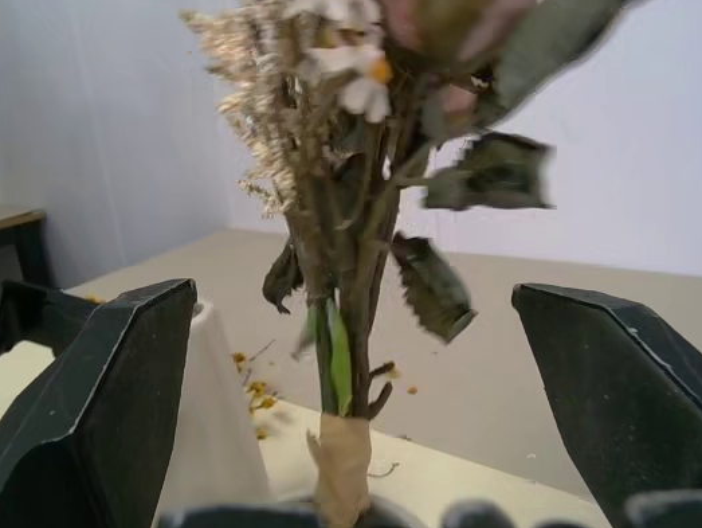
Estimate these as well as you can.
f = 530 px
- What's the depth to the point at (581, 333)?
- around 8.6 centimeters
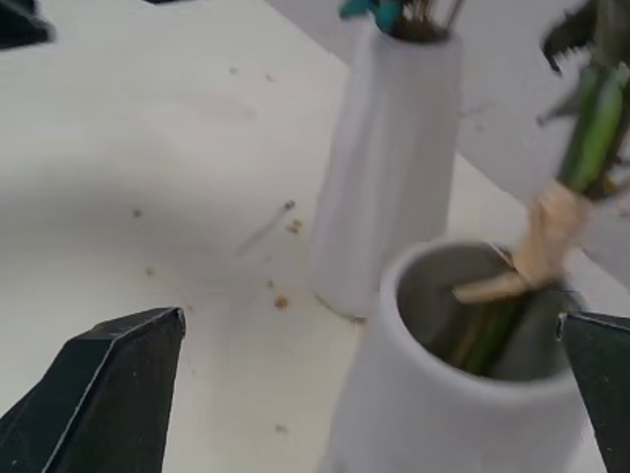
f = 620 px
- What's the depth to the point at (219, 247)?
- around 36.9 centimeters
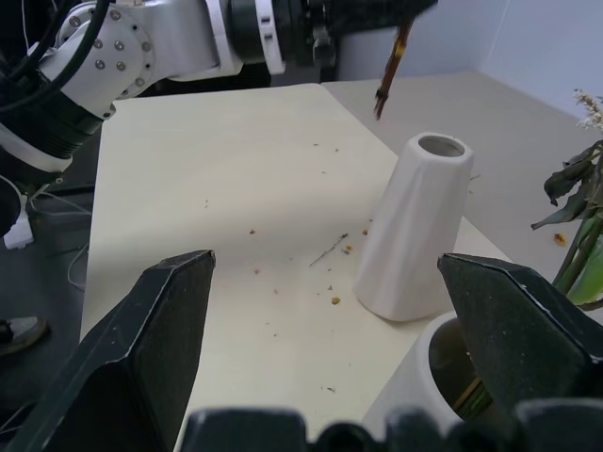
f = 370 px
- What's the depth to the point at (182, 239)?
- around 37.1 centimeters
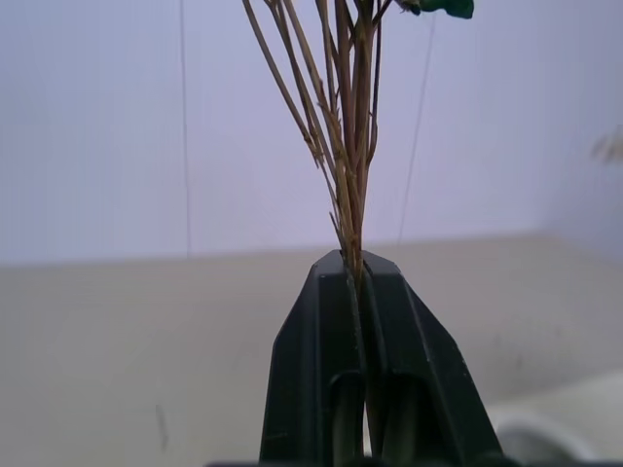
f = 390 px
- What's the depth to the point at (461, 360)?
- around 6.5 centimeters
